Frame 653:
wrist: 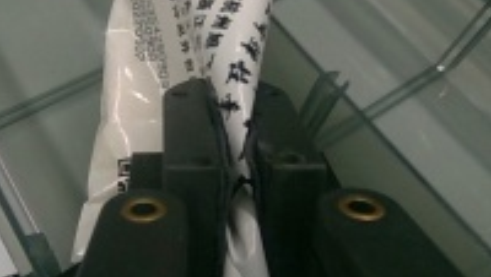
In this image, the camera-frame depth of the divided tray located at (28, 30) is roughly 14.7 centimetres.
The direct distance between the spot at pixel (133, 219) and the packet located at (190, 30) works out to 4.2 centimetres.
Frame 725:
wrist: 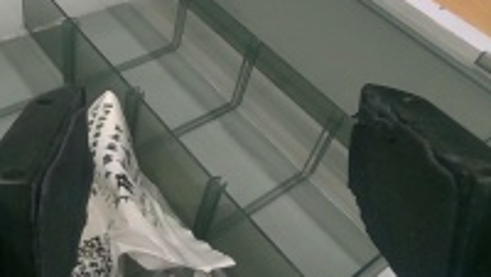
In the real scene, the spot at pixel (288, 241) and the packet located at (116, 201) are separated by 8.9 centimetres, point to point.
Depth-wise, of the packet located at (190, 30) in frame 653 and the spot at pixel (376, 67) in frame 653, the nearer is the packet located at (190, 30) in frame 653.
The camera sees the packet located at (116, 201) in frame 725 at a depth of 15.2 centimetres.
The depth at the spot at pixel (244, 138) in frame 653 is 8.9 centimetres.
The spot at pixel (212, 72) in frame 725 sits 26.6 centimetres from the camera.
